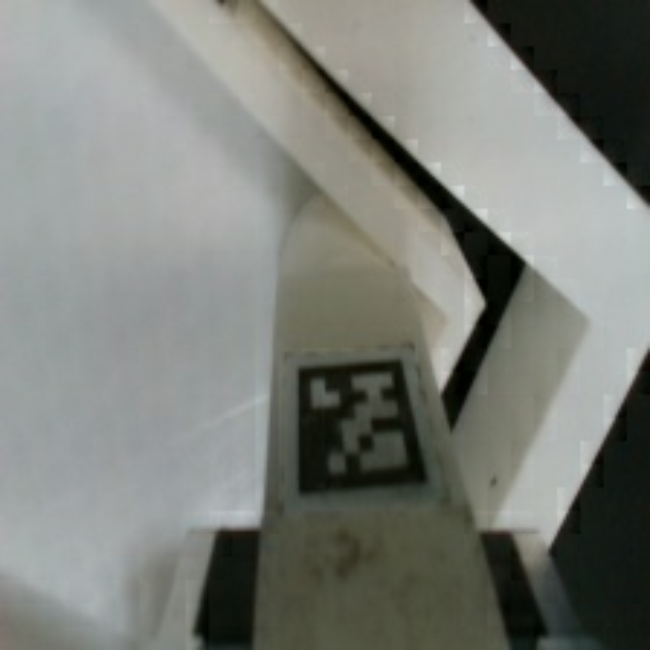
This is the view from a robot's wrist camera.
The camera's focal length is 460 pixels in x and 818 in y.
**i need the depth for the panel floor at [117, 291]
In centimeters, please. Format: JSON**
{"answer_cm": 13.4}

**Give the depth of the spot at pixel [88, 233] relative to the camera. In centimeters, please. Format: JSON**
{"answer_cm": 12.8}

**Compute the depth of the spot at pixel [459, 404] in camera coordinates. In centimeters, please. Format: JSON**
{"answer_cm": 15.7}

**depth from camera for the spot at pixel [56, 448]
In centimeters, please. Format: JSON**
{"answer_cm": 14.6}

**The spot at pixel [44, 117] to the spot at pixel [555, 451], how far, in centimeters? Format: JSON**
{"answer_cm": 14.6}

